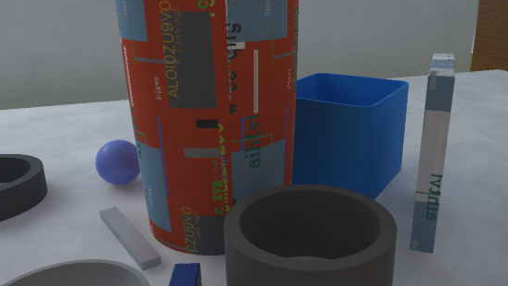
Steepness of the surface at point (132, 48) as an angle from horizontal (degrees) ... 89
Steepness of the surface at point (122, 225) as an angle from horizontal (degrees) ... 0
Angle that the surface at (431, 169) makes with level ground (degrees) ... 90
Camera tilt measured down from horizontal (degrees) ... 19
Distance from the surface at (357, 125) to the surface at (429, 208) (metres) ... 0.082
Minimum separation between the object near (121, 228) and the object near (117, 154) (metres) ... 0.041
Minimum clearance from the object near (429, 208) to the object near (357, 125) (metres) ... 0.028
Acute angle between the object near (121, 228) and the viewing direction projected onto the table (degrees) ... 34
